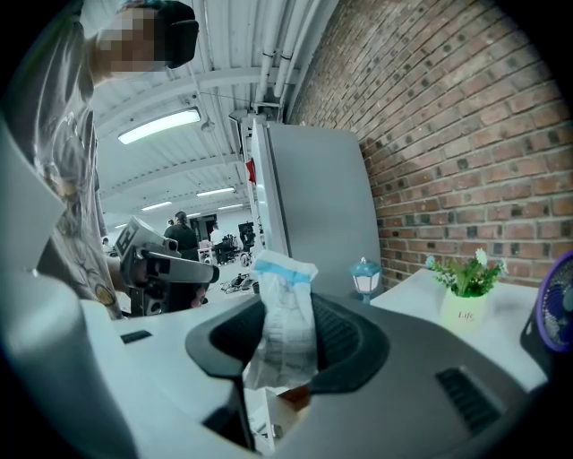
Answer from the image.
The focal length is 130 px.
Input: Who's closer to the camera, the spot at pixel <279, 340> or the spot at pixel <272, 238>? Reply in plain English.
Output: The spot at pixel <279, 340>.
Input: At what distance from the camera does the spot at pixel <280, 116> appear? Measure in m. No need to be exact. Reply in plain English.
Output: Its depth is about 1.46 metres.
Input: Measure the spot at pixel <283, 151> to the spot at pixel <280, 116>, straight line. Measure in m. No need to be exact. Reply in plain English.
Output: About 1.49 metres, straight-line.
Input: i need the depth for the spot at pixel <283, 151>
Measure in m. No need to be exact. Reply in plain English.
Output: Maybe 0.51 metres.
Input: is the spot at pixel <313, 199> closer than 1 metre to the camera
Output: yes
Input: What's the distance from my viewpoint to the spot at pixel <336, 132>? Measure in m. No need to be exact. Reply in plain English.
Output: 0.57 metres.
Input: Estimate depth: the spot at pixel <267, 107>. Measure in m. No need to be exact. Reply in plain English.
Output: The depth is 1.37 metres.
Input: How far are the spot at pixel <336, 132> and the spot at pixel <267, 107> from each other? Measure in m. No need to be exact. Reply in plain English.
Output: roughly 1.42 metres
